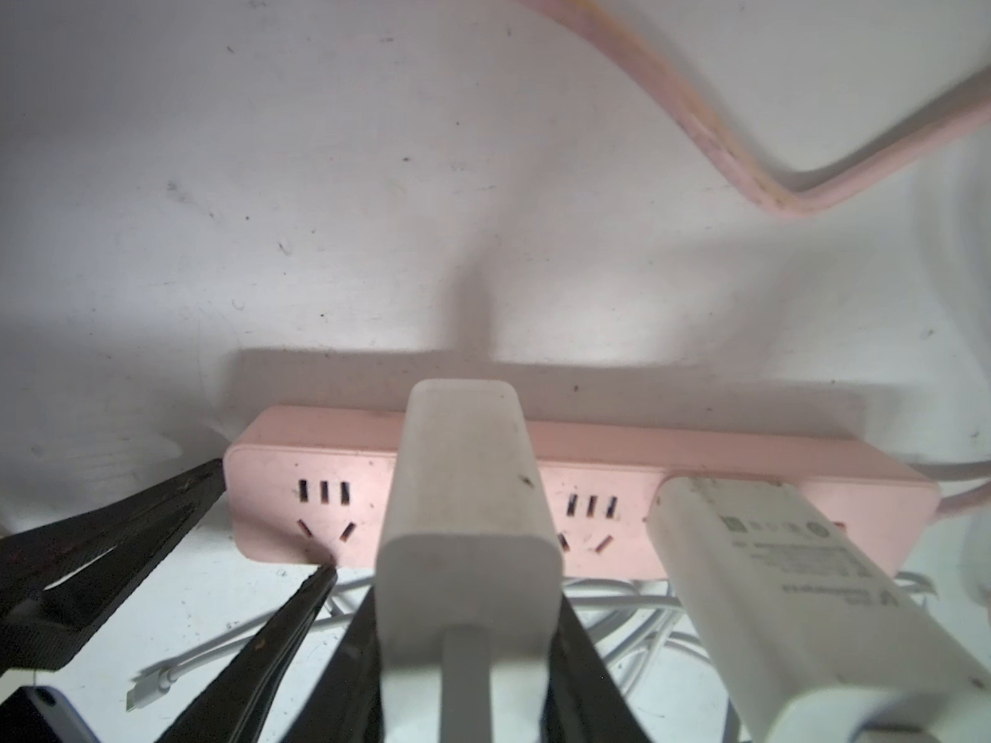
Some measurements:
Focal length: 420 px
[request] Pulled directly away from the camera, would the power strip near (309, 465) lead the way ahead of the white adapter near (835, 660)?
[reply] Yes
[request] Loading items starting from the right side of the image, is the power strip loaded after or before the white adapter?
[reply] After
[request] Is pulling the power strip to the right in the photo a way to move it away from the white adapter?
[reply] No
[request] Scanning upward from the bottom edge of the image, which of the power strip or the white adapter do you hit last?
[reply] The power strip
